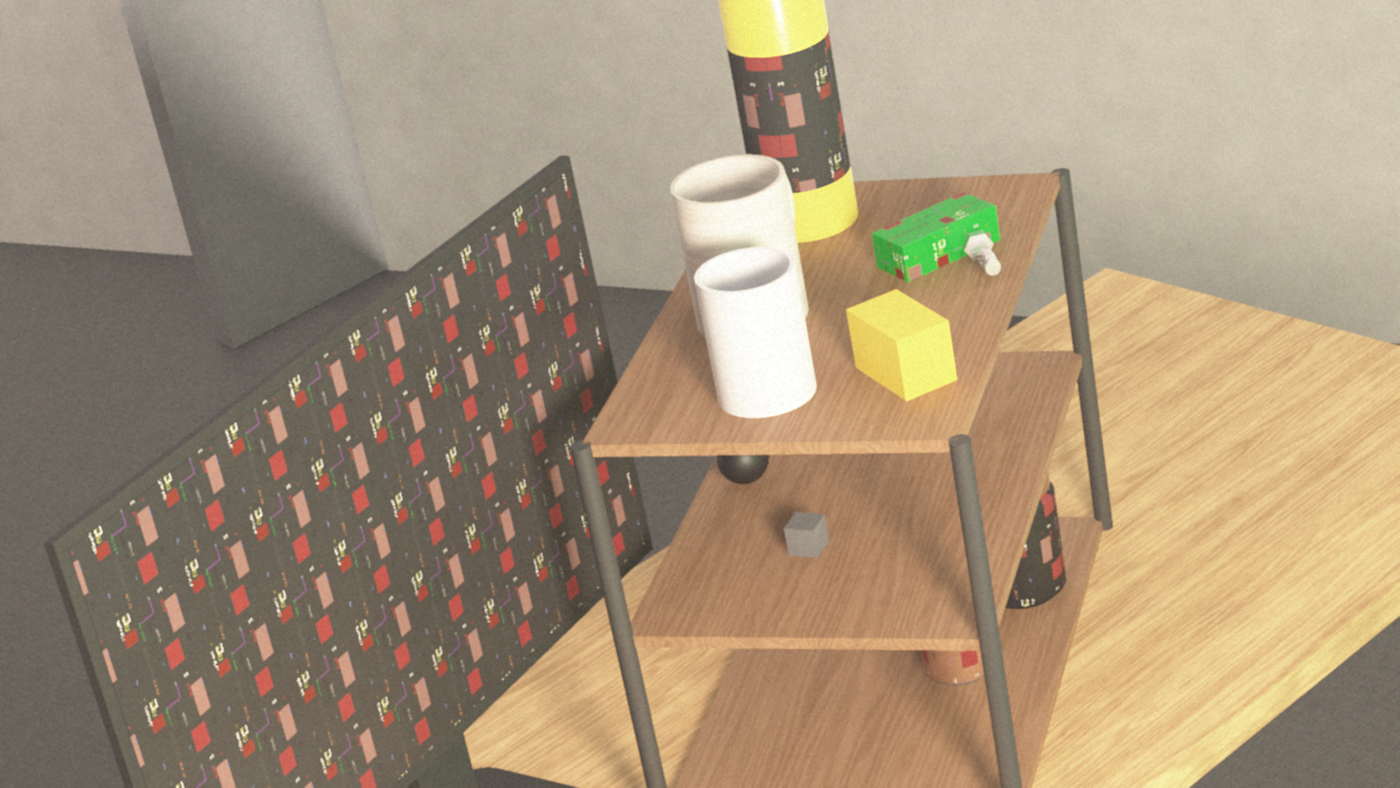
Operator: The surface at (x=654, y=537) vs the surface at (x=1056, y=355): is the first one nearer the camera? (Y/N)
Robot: N
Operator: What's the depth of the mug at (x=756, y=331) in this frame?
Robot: 1.83 m
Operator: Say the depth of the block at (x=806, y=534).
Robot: 1.98 m
